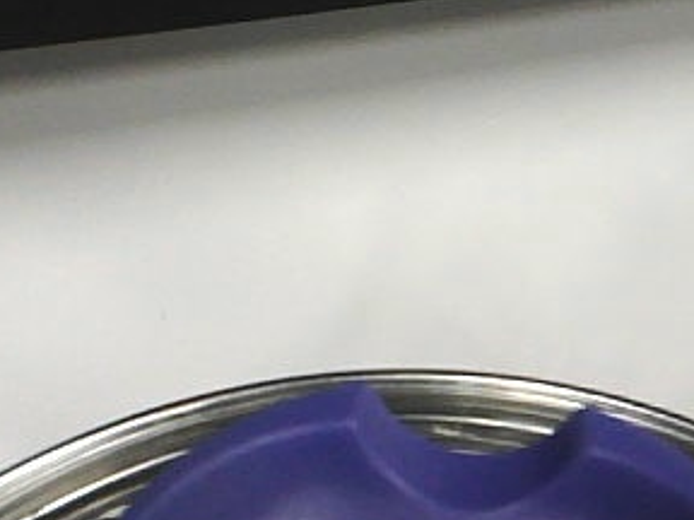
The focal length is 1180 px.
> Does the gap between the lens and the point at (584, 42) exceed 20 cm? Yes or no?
Yes
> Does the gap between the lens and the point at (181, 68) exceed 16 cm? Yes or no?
Yes
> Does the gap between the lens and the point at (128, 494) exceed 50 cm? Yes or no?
No
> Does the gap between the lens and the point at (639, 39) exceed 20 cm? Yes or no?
Yes
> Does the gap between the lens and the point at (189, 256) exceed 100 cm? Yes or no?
No
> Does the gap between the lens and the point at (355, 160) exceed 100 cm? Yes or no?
No
